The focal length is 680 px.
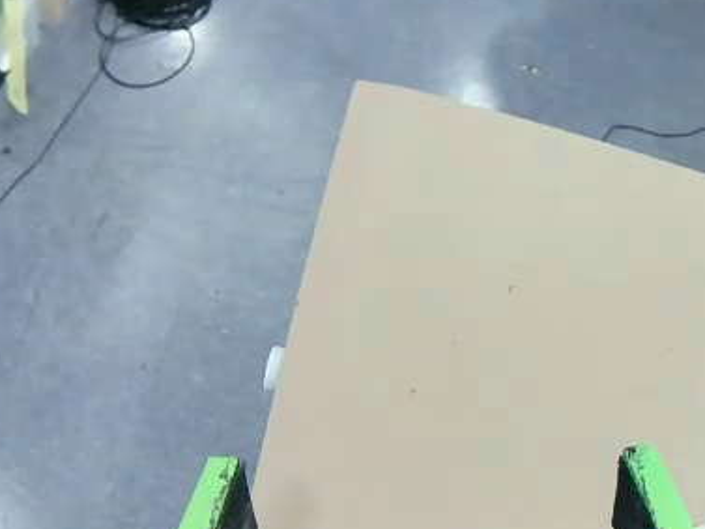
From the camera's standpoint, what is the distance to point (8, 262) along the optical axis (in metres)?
1.403

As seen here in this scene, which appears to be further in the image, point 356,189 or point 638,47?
point 638,47

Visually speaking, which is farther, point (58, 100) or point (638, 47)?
point (638, 47)

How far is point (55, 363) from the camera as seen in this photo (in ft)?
4.320

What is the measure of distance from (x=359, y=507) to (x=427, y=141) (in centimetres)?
26.3

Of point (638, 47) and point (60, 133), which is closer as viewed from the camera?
point (60, 133)

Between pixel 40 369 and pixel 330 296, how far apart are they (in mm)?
1115

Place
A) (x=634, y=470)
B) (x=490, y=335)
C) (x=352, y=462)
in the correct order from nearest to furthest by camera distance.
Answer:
1. (x=634, y=470)
2. (x=352, y=462)
3. (x=490, y=335)

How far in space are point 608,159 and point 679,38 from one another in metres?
1.835

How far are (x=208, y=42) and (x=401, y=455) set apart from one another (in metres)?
1.578

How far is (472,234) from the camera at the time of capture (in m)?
0.449

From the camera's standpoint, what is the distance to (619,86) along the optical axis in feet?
5.932

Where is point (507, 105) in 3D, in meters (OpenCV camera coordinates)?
(0.402, -0.420, 1.714)

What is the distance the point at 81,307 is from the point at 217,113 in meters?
0.577

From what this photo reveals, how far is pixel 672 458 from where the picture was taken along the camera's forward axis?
38.5 cm

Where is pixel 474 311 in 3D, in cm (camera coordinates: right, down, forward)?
(7.6, 3.0, 42.1)

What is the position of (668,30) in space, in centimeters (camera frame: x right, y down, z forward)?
(102.6, -78.4, 197.8)

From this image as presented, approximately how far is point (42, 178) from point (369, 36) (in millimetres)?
930

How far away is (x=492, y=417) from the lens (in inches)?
15.28

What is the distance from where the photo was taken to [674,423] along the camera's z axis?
397 mm

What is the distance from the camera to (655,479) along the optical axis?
0.377 ft

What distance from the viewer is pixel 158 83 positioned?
65.01 inches

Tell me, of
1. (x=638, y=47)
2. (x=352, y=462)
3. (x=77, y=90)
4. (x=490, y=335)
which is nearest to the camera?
(x=352, y=462)
